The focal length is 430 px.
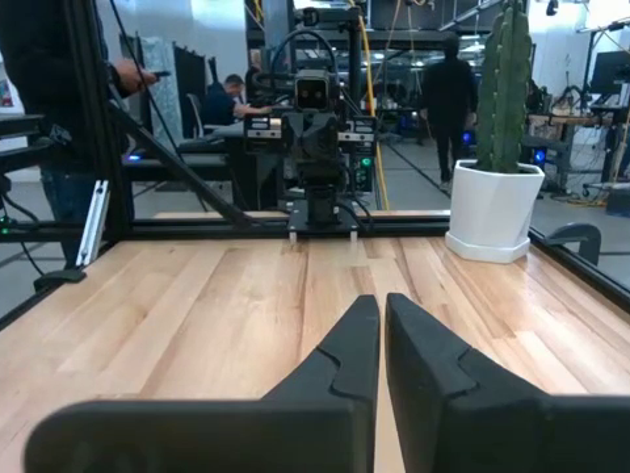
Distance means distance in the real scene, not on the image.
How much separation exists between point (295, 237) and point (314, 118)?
242 millimetres

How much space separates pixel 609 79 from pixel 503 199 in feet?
15.715

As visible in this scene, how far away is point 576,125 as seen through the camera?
15.490ft

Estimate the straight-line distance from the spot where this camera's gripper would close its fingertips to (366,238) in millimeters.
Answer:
666

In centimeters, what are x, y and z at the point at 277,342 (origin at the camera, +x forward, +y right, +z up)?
(45.2, -3.9, -11.2)

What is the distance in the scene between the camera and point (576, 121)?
15.215 feet

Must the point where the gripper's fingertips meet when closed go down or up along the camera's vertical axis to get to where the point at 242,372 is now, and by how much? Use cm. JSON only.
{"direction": "down", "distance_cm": 10.9}

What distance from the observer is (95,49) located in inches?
26.65

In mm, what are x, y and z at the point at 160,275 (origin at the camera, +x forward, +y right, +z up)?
(627, -221, -56)

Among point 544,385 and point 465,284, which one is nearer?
point 544,385

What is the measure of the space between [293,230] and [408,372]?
67.3 centimetres

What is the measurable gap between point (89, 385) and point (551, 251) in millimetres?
650

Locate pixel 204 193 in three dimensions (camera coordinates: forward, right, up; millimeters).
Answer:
(752, -191, 74)

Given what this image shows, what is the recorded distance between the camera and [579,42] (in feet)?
16.146

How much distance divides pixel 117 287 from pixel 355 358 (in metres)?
0.592

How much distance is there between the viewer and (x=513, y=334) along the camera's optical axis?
17.68 inches

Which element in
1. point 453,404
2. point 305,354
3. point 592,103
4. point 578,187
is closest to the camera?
point 453,404

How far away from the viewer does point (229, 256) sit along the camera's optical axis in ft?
2.265

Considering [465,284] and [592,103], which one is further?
[592,103]

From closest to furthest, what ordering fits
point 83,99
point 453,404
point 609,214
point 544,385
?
1. point 453,404
2. point 544,385
3. point 83,99
4. point 609,214

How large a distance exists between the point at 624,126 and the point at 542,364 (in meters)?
4.804

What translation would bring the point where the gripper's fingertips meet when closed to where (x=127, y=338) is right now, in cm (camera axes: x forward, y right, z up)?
(35.9, -21.8, -9.0)

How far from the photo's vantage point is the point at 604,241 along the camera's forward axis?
3.286 meters

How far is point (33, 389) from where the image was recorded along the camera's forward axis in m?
0.392

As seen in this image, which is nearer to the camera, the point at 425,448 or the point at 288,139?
the point at 425,448

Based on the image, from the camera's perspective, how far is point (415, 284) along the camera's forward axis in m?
0.575

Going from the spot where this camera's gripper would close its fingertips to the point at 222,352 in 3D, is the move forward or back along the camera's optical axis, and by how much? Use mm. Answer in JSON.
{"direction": "forward", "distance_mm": 329}
